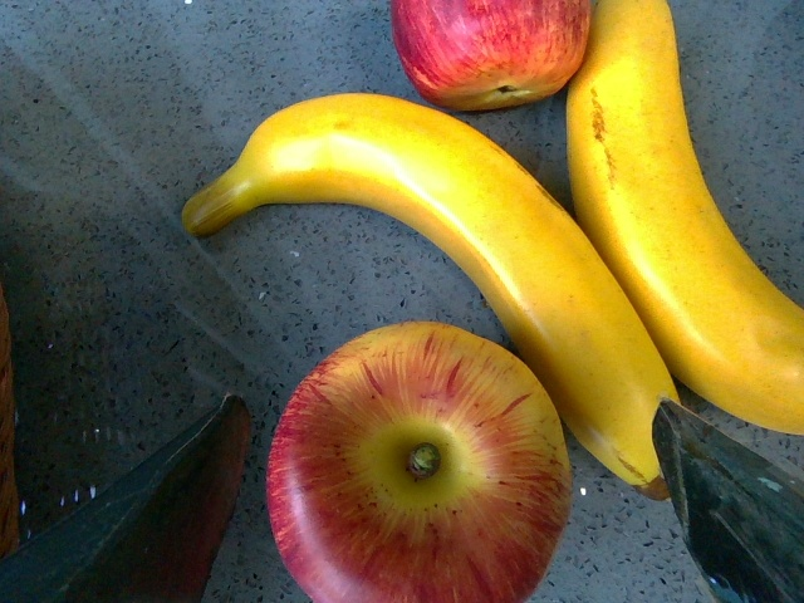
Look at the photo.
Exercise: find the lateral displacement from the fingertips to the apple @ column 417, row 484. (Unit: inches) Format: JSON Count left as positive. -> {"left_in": 0.2}
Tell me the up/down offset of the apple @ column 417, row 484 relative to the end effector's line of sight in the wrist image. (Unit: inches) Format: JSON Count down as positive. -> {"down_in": 0.6}
